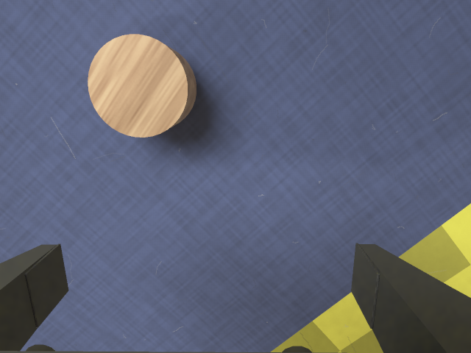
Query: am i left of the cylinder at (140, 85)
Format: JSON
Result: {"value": false}
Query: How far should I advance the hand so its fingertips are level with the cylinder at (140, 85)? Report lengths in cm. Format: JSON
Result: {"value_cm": 3.9}
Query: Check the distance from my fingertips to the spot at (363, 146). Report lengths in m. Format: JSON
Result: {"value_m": 0.096}
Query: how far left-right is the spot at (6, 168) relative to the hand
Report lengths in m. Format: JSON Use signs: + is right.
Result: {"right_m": -0.100}
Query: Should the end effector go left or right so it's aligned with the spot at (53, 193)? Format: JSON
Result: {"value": "left"}
